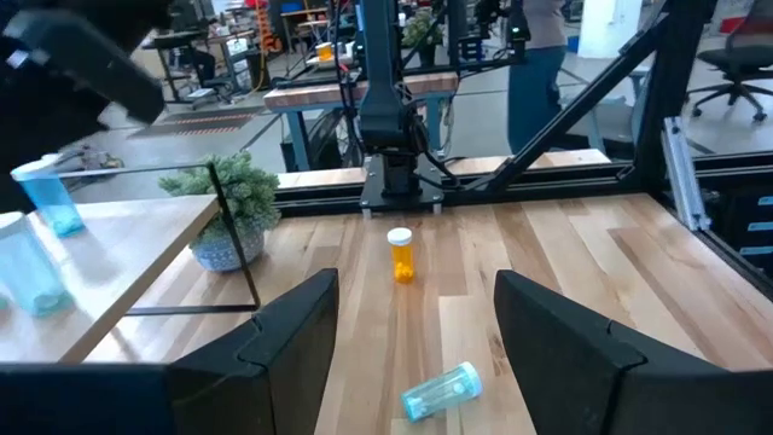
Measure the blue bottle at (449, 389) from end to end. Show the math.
Real size ~ 6.3 cm
Edges: (406, 411), (477, 376)
Size in the image = sqrt((477 - 406)**2 + (411 - 376)**2) = 79 px
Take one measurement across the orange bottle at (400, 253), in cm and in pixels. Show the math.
Real size ~ 6.8 cm
Edges: (399, 227), (402, 283)
Size in the image = sqrt((402 - 399)**2 + (283 - 227)**2) = 56 px
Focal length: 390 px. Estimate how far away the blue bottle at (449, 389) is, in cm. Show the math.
Depth = focal length * real size / size in the image = 390 * 6.3 / 79 = 31.1 cm
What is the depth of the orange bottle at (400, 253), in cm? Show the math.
Depth = focal length * real size / size in the image = 390 * 6.8 / 56 = 47.4 cm
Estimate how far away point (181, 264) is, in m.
0.548
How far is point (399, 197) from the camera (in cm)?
59.6
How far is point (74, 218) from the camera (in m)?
0.340
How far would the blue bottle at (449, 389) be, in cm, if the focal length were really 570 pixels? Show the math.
Depth = focal length * real size / size in the image = 570 * 6.3 / 79 = 45.5 cm
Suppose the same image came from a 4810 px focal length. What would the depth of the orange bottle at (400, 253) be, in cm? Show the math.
Depth = focal length * real size / size in the image = 4810 * 6.8 / 56 = 584.1 cm
